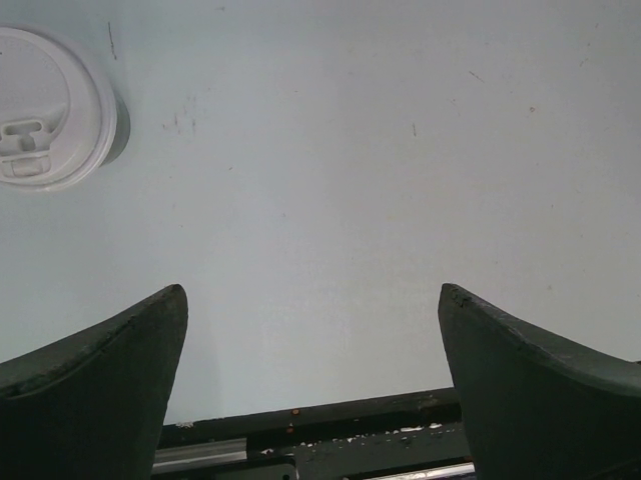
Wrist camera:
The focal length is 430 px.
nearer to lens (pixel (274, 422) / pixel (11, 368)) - Pixel (11, 368).
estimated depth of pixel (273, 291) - 36.4 centimeters.
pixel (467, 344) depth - 12.1 centimeters.
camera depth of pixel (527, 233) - 38.6 centimeters.
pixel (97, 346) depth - 9.1 centimeters.
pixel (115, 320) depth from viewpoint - 10.8 centimeters.
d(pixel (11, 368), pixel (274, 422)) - 34.4 centimeters.
